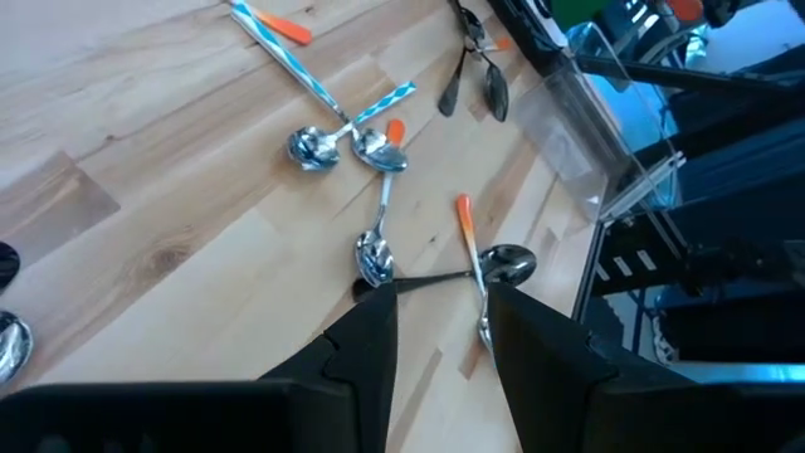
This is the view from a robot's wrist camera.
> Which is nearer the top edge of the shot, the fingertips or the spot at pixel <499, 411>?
The fingertips.
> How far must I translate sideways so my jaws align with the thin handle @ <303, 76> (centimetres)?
9.4 cm to the left.
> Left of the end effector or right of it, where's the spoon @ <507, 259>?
Right.
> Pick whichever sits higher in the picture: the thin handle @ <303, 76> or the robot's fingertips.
The thin handle @ <303, 76>.
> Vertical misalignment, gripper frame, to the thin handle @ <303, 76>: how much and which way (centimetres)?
6.1 cm up.
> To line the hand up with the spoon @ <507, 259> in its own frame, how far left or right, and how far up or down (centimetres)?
8.5 cm to the right, then 10.4 cm down.
